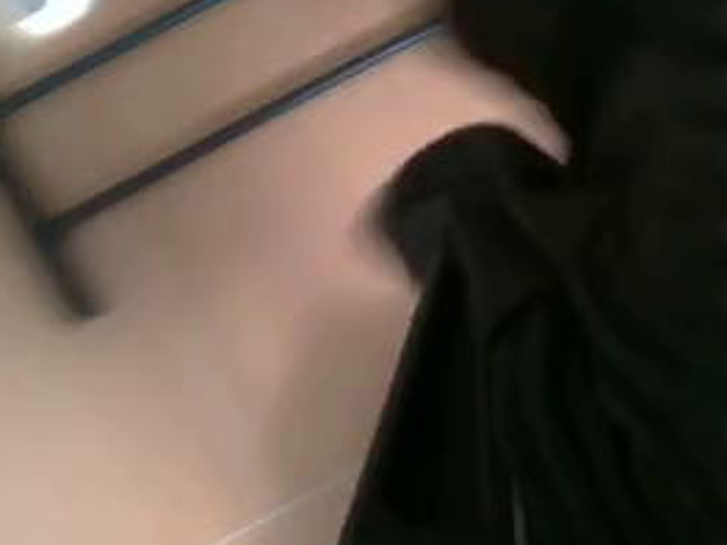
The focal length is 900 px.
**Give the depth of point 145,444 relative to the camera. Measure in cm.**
Around 119.8 cm

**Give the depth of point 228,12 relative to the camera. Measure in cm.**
Around 120.2 cm

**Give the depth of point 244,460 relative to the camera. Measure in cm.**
Around 119.1 cm

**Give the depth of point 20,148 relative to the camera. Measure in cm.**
Around 121.8 cm

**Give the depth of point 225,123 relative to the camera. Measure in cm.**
Around 120.1 cm

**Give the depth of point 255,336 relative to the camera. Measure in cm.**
Around 119.5 cm

